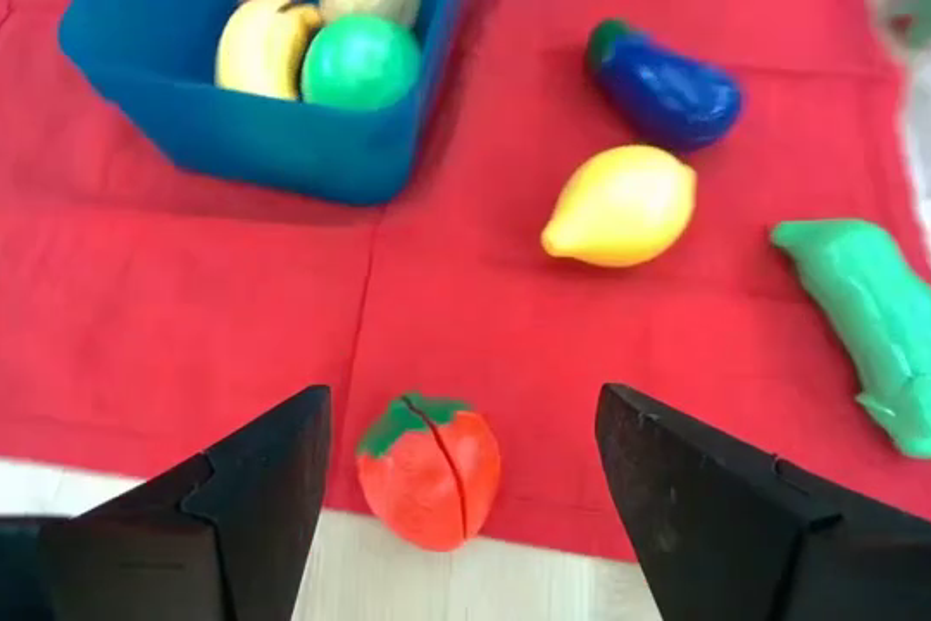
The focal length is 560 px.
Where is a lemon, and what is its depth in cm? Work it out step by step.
Location: (621, 204)
Endpoints: (597, 264), (653, 147)
Size in the image = sqrt((653 - 597)^2 + (264 - 147)^2) = 130 px
Actual size ≈ 4.5 cm
Depth = focal length * actual size / size in the image = 560 * 4.5 / 130 = 19.4 cm
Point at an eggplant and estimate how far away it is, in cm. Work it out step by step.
Location: (668, 90)
Endpoints: (588, 59), (732, 126)
Size in the image = sqrt((732 - 588)^2 + (126 - 59)^2) = 159 px
Actual size ≈ 6.7 cm
Depth = focal length * actual size / size in the image = 560 * 6.7 / 159 = 23.6 cm
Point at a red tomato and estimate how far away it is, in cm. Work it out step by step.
Location: (430, 470)
Endpoints: (379, 419), (485, 518)
Size in the image = sqrt((485 - 379)^2 + (518 - 419)^2) = 145 px
Actual size ≈ 4.1 cm
Depth = focal length * actual size / size in the image = 560 * 4.1 / 145 = 15.8 cm
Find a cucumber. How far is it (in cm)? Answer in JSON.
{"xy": [869, 328], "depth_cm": 19.3}
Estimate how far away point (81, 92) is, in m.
0.25
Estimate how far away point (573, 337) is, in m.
0.20
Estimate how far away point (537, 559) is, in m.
0.17
